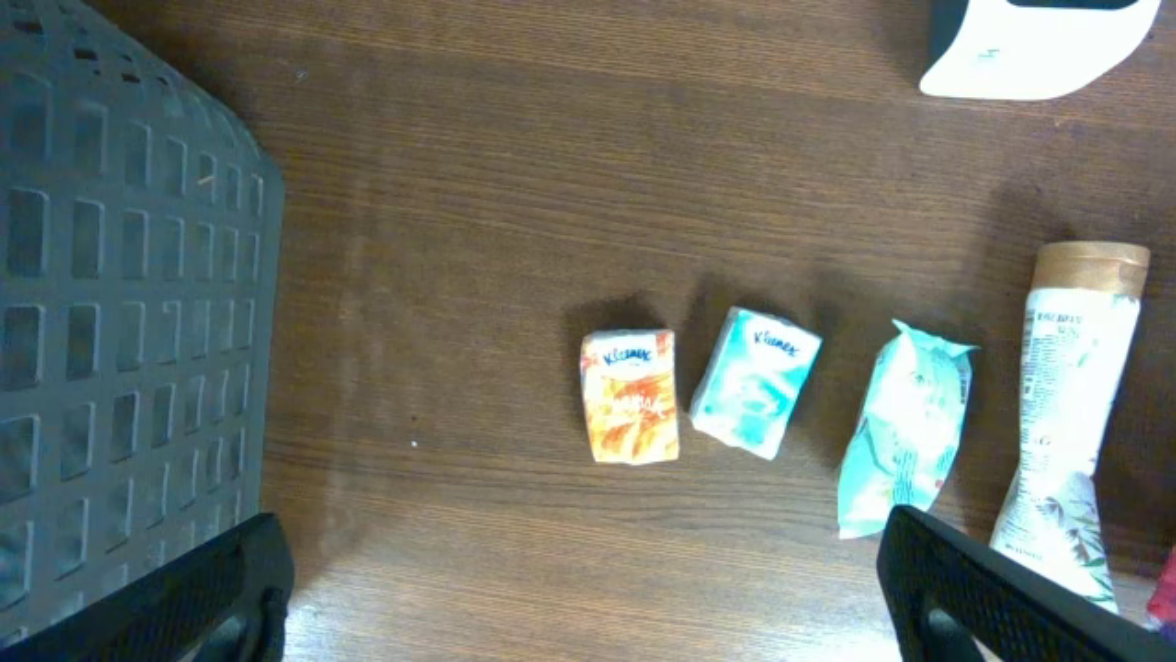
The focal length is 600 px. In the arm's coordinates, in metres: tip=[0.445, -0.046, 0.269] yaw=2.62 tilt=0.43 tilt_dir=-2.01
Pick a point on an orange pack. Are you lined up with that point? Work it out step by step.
Orange pack: at (627, 357)
Where the gripper would land: (605, 380)
Offset right in the picture ≈ 0.013 m
Offset up in the picture ≈ 0.013 m
Picture right, in the arm's axes = (cos(yaw), sin(yaw)) = (cos(2.62), sin(2.62)) = (-0.867, 0.498)
Picture up, in the arm's axes = (-sin(yaw), cos(yaw)) = (-0.498, -0.867)
Move = offset right × picture right + offset up × picture up = 0.013 × (-0.867, 0.498) + 0.013 × (-0.498, -0.867) = (-0.018, -0.005) m
New position = tip + move = (0.445, -0.046) + (-0.018, -0.005) = (0.427, -0.051) m
Distance to move = √((-0.018)² + (-0.005)²) = 0.019 m
Lined up (within 0.02 m)? 0.019 < 0.02, so yes
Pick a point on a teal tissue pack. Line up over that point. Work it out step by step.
Teal tissue pack: at (765, 350)
Where the gripper would land: (605, 380)
Offset right in the picture ≈ 0.091 m
Offset up in the picture ≈ 0.019 m
Picture right, in the arm's axes = (cos(yaw), sin(yaw)) = (cos(2.62), sin(2.62)) = (-0.867, 0.498)
Picture up, in the arm's axes = (-sin(yaw), cos(yaw)) = (-0.498, -0.867)
Move = offset right × picture right + offset up × picture up = 0.091 × (-0.867, 0.498) + 0.019 × (-0.498, -0.867) = (-0.088, 0.029) m
New position = tip + move = (0.445, -0.046) + (-0.088, 0.029) = (0.357, -0.017) m
Distance to move = √((-0.088)² + 0.029²) = 0.093 m
Lined up before the move (within 0.02 m)? 0.093 ≥ 0.02, so no
